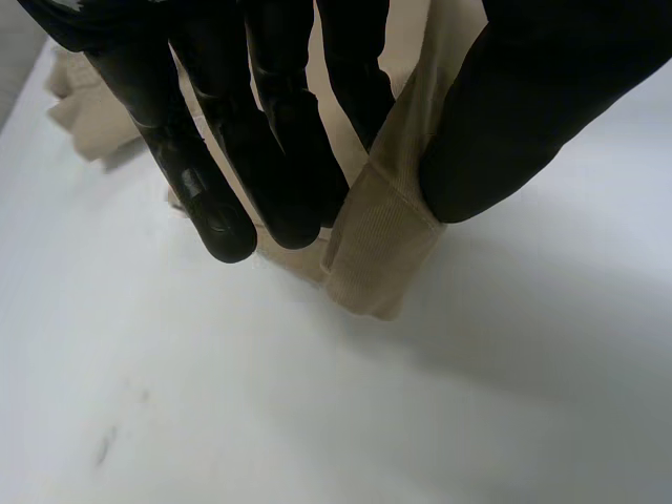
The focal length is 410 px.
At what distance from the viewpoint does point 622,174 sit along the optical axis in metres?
0.170

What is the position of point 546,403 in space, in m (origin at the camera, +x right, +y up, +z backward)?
(0.080, -0.057, -0.157)

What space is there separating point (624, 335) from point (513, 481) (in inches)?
2.71

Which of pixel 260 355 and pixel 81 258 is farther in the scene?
pixel 81 258

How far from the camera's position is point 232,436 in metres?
0.221

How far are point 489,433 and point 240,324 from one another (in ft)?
0.476

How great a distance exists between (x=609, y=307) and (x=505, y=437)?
64 millimetres

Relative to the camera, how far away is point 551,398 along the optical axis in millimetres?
156

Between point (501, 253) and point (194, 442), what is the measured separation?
7.66 inches

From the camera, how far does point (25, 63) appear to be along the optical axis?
2.134 feet

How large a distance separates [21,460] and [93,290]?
0.138m

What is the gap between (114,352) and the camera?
29.7 cm

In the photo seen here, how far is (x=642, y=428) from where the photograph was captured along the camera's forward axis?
0.472ft

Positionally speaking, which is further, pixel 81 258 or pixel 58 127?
pixel 58 127

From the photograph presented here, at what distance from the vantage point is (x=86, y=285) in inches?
13.75

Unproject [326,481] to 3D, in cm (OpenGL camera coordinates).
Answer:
(-0.5, -10.3, -18.8)

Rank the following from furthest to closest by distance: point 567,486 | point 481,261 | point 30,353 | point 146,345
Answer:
point 30,353
point 146,345
point 481,261
point 567,486

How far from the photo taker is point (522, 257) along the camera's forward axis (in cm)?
17.6

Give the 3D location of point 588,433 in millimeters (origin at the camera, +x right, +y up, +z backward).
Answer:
(92, -65, -149)

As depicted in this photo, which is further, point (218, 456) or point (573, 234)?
point (218, 456)

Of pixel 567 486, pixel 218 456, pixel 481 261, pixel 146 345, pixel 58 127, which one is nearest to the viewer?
pixel 567 486

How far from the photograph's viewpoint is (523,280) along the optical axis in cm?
17.3

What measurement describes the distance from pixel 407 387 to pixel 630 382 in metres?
0.083
